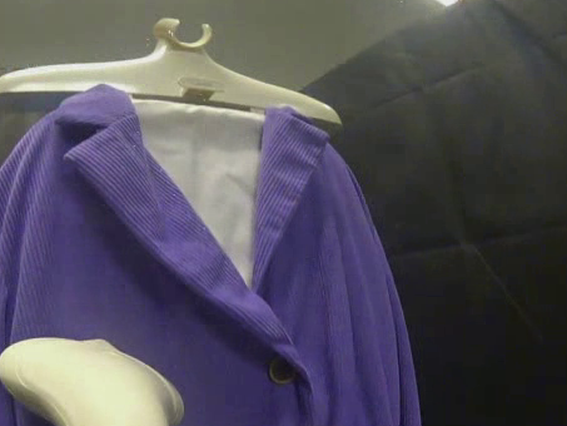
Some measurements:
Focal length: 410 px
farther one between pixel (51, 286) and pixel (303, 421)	pixel (303, 421)
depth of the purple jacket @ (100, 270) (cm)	25.3
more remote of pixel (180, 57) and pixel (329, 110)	pixel (329, 110)
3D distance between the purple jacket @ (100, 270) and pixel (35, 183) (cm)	9.2
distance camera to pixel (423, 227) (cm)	84.3
